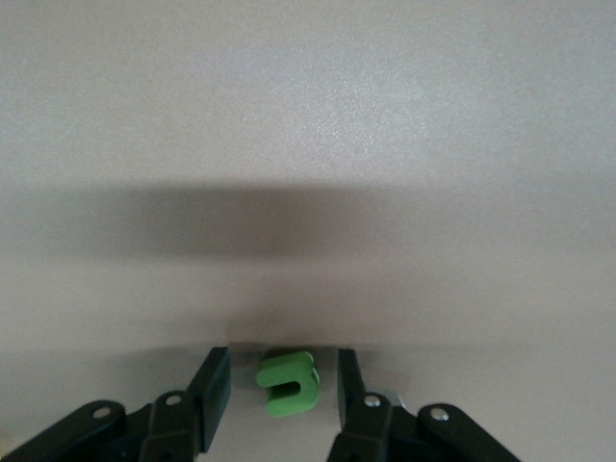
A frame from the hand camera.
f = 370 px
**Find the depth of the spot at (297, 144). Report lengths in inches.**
Approximately 5.7 inches

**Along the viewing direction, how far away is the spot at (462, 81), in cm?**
Approximately 14.1 centimetres

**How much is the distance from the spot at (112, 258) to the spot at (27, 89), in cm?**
Approximately 7.2 centimetres

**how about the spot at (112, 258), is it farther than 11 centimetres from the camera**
Yes

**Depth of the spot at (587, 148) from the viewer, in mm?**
Approximately 145 millimetres

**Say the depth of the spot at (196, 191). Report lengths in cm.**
Approximately 14.8 centimetres

